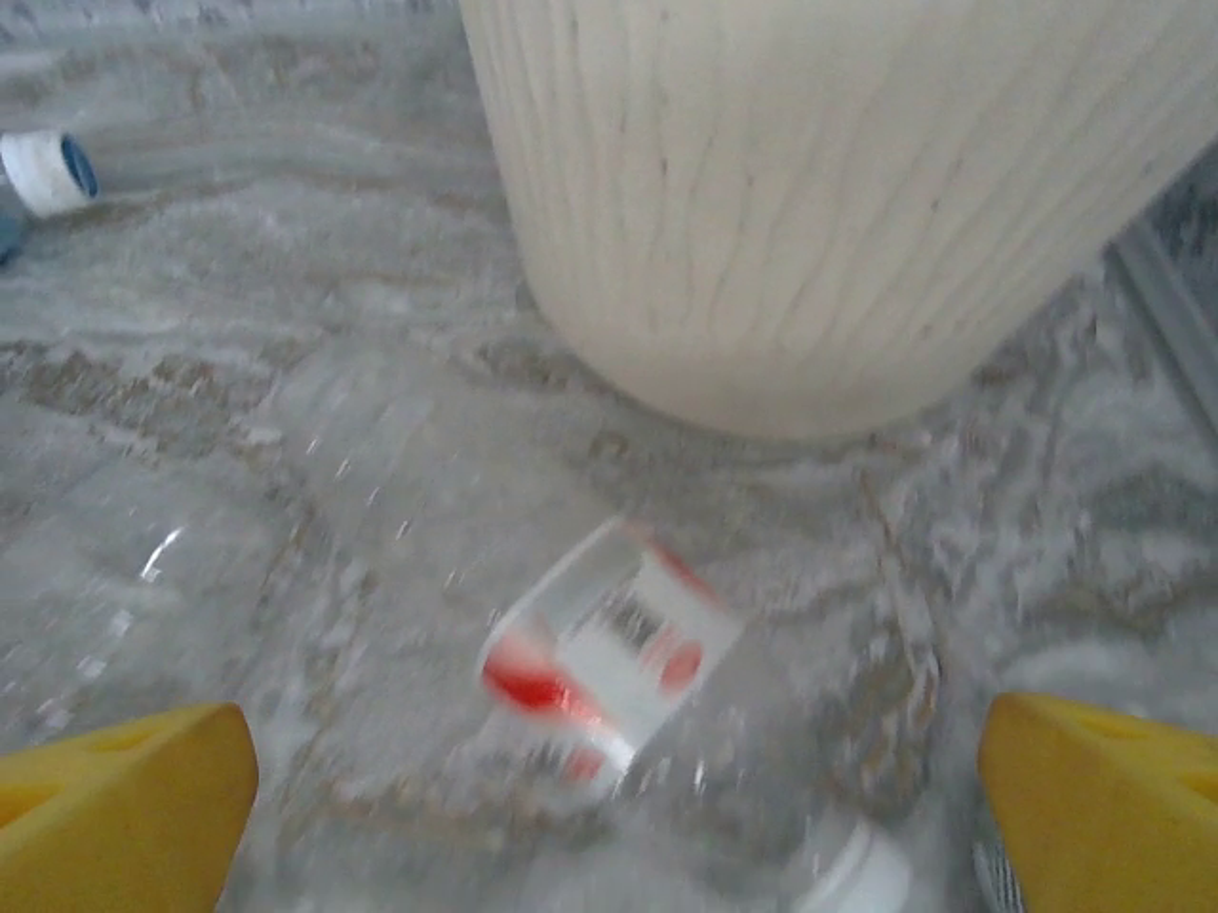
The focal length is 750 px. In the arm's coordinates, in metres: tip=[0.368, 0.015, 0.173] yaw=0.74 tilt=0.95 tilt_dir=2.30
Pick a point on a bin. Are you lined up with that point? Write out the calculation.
Bin: at (838, 191)
Where the gripper would land, going straight down: (617, 815)
Error right in the picture ≈ 0.051 m
Error up in the picture ≈ 0.113 m
Picture right, in the arm's axes = (cos(yaw), sin(yaw)) = (cos(0.74), sin(0.74)) = (0.738, 0.674)
Picture up, in the arm's axes = (-sin(yaw), cos(yaw)) = (-0.674, 0.738)
Move = error right × picture right + error up × picture up = 0.051 × (0.738, 0.674) + 0.113 × (-0.674, 0.738) = (-0.039, 0.118) m
Target = tip + move = (0.368, 0.015) + (-0.039, 0.118) = (0.329, 0.133) m
Distance to move = √((-0.039)² + 0.118²) = 0.124 m
Lined up (within 0.02 m)? 0.124 ≥ 0.02, so no
